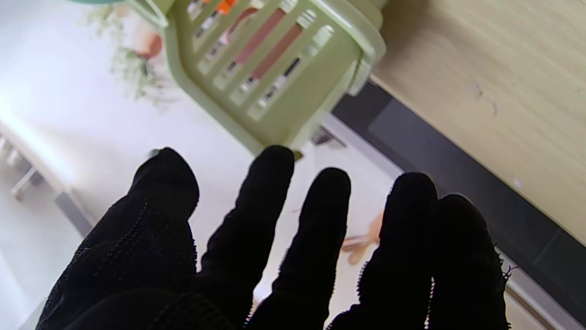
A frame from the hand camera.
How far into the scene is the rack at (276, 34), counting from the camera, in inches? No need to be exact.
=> 11 inches.
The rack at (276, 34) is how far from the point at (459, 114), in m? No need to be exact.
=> 0.29 metres.
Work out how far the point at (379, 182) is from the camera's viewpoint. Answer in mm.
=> 701 millimetres.
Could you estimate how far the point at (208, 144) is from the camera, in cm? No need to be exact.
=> 81 centimetres.
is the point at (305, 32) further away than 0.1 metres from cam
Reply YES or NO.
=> YES.
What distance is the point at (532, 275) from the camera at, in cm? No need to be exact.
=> 60 centimetres.
